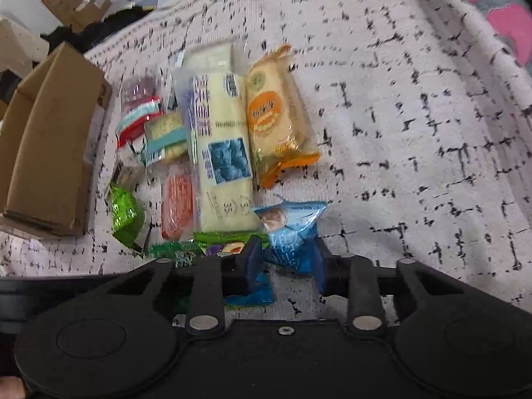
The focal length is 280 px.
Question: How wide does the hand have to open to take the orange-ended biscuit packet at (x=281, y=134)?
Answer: Approx. 0.041 metres

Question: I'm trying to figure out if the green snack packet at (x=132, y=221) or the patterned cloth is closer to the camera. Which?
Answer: The patterned cloth

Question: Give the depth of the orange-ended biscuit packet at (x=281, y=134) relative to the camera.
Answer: Approx. 0.177 metres

